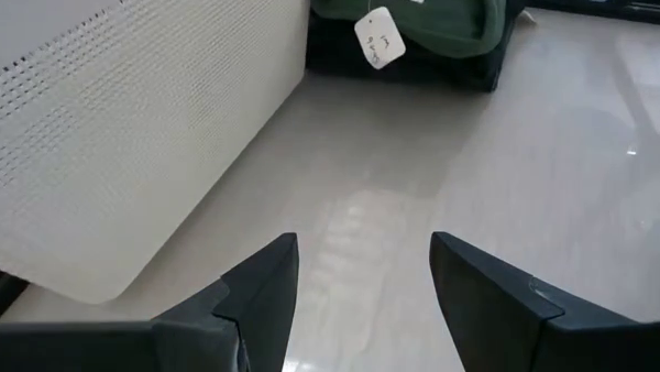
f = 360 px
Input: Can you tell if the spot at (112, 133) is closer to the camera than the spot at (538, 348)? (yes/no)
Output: No.
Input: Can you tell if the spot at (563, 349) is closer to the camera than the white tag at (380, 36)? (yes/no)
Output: Yes.
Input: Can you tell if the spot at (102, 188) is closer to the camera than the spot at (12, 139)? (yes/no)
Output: No.
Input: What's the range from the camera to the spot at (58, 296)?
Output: 294 mm.
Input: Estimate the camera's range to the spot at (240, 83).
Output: 326 mm.
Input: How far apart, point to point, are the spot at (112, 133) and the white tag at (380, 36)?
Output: 239 mm.
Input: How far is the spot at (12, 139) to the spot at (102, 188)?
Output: 64 mm.
